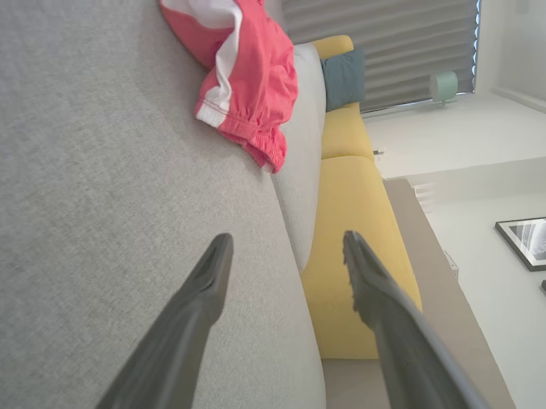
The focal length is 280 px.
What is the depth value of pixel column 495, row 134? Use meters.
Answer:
2.174 m or so.
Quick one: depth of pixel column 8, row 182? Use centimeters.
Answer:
Maybe 11.4 cm.
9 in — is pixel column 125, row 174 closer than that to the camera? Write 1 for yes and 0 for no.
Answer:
1
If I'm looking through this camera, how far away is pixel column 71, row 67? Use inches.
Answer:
5.7 in from the camera.
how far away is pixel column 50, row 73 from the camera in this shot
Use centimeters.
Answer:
Its depth is about 13.4 cm.
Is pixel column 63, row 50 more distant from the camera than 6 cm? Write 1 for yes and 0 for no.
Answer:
1
